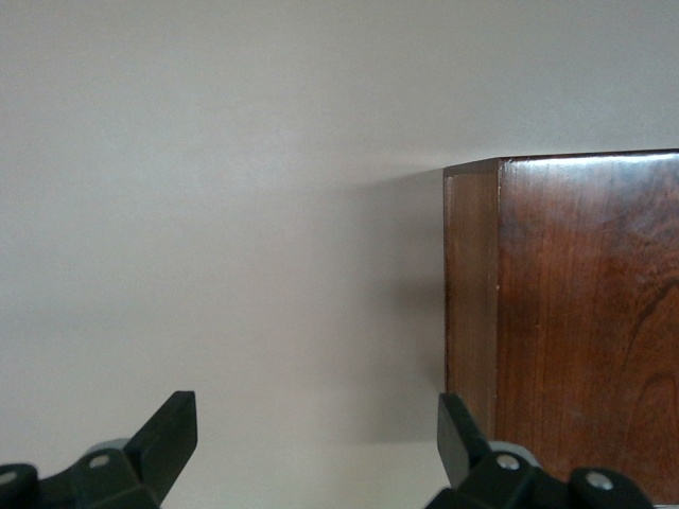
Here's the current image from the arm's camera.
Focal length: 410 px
estimated 3D distance, the surface at (482, 438) to the surface at (224, 252) (centimeters) = 51
the surface at (124, 268) distance to camera (centimeters) = 59
the surface at (48, 423) distance from lens (centimeters) = 63
line length the surface at (82, 344) to the surface at (124, 268) (centimeters) = 14
the surface at (224, 252) distance to camera (centimeters) = 58
range to the surface at (82, 344) (centimeters) = 61
camera depth of the surface at (482, 438) (centimeters) = 12
the surface at (212, 338) z distance from camera (centimeters) = 61
